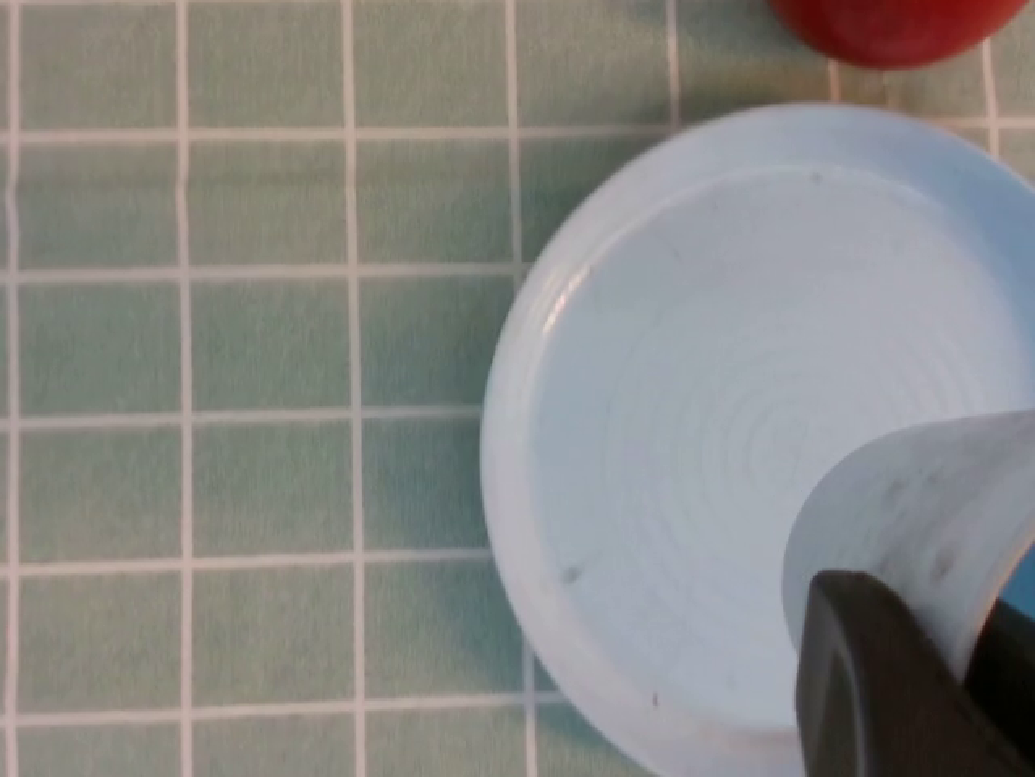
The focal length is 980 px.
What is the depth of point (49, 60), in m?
0.314
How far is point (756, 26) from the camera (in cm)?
32.0
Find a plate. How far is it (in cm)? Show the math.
Pixel: (712, 436)
Endpoints: (560, 688), (919, 123)
Span in the image = √((919 − 560)² + (688 − 123)²) = 669 px
True span ≈ 20.4 cm
Depth = focal length × true span ÷ span in the image = 980 × 20.4 ÷ 669 = 29.9 cm
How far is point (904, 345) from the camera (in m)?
0.312
